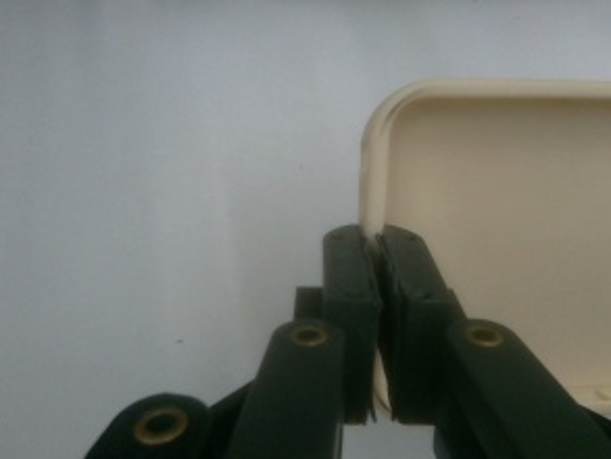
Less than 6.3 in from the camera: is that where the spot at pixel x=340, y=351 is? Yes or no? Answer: Yes
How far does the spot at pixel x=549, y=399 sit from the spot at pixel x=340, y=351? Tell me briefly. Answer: The distance is about 1.1 in.
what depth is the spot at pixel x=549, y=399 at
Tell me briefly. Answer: Approximately 2.2 in.
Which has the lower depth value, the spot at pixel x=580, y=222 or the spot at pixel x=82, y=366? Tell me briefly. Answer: It's the spot at pixel x=580, y=222.
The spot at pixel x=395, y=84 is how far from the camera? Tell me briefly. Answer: I'd estimate 9.4 in.
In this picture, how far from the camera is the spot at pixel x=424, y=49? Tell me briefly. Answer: The camera is 9.9 in from the spot at pixel x=424, y=49.
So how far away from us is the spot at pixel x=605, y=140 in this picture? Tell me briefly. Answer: 5.0 in or so.
